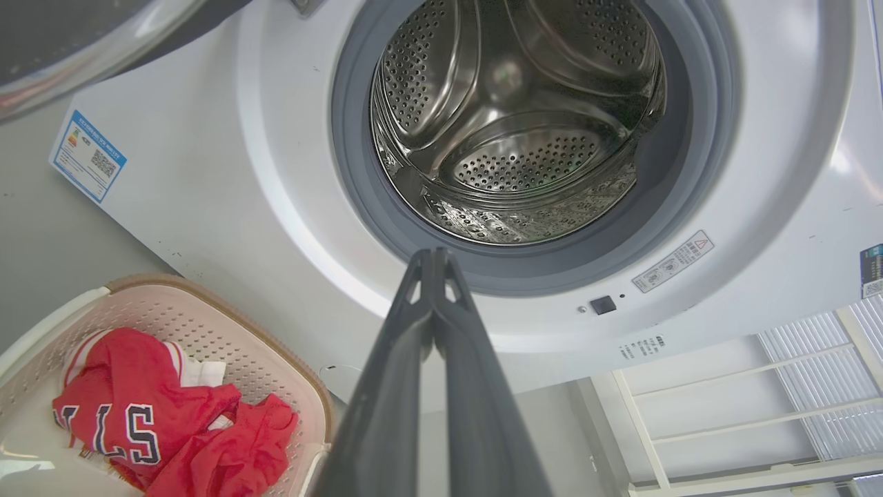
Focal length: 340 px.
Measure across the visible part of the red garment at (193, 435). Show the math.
Physical span ≈ 25.0 cm
Opposite edges: (64, 373), (278, 476)
Span in pixels = √((278 - 64)² + (476 - 373)²) = 237 px
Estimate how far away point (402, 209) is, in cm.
42.6
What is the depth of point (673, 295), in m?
0.362
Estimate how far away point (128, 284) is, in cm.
31.6
